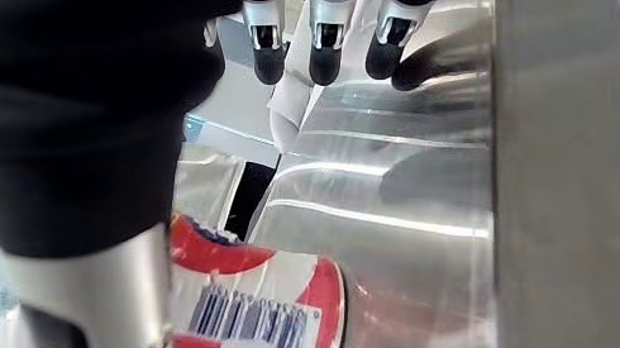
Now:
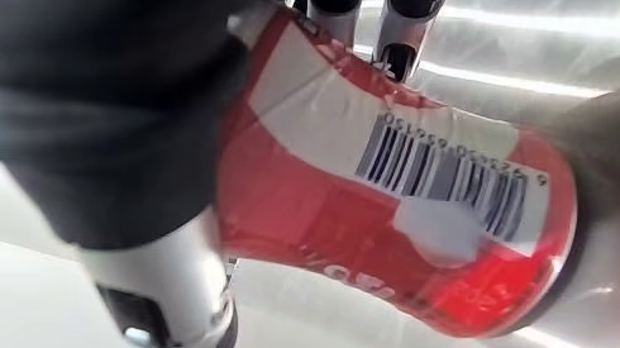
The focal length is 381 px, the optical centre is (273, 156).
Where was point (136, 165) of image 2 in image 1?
on the gripper
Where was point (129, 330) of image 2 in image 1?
on the gripper
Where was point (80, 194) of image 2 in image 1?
on the gripper
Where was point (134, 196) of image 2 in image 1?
on the gripper
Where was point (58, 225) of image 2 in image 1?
on the gripper
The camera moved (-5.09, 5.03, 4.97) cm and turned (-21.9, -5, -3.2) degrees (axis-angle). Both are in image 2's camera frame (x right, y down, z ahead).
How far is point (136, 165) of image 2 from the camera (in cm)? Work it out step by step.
Same point in image 1: it moves with the camera, so can't triangulate
Estimated depth: about 5.8 cm
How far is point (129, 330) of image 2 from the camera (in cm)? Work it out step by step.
Same point in image 1: it moves with the camera, so can't triangulate
Estimated depth: about 7.9 cm
